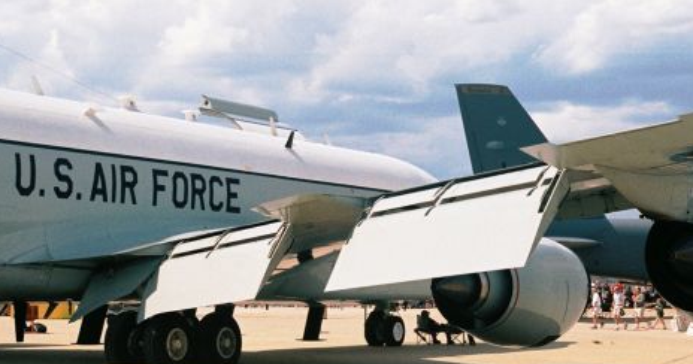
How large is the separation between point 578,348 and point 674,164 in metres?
14.2

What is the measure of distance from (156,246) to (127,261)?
755 mm

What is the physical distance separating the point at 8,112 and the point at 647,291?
52.5m

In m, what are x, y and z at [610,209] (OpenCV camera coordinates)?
(2.78, 0.29, 11.32)

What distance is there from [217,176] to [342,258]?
5998mm

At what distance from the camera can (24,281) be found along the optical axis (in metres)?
14.4

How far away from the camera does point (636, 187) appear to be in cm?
1012

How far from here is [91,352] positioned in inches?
784

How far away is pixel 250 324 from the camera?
3908cm

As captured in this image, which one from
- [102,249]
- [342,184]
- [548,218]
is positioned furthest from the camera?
[342,184]

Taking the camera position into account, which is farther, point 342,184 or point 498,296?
point 342,184

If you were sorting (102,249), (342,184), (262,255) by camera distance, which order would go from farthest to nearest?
(342,184) → (102,249) → (262,255)

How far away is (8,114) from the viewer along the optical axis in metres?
14.2

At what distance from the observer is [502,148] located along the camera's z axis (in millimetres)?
24537

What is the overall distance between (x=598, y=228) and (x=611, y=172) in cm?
1349

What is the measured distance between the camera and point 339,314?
58568 mm

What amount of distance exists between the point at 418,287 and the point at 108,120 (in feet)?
18.7

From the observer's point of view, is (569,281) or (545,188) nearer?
(545,188)

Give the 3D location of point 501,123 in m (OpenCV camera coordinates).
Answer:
(3.58, -1.37, 24.84)

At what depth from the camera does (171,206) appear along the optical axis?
16.0 meters

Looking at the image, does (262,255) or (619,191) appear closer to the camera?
(619,191)

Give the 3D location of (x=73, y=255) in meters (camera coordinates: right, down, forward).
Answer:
(-3.80, 1.03, 14.64)

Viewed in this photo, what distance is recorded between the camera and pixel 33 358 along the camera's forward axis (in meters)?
17.9
